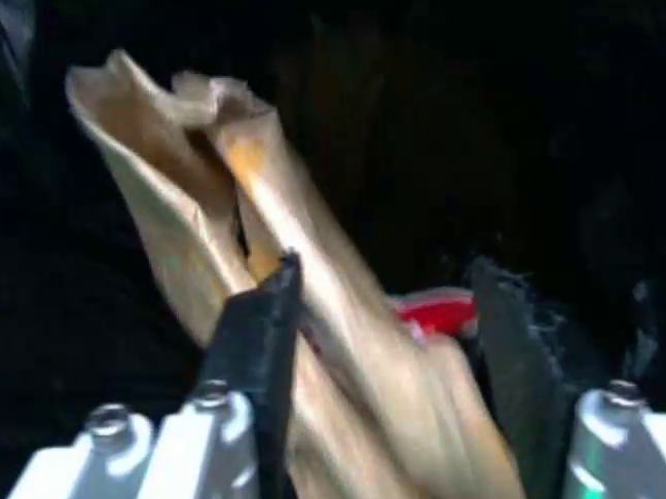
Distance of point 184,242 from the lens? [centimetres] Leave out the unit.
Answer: 15.3
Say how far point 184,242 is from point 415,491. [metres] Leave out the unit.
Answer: 0.097
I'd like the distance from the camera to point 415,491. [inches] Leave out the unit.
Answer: 6.6
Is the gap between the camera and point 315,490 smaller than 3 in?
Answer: No.
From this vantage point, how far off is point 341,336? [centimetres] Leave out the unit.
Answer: 16.2
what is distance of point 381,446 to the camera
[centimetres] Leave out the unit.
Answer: 16.7
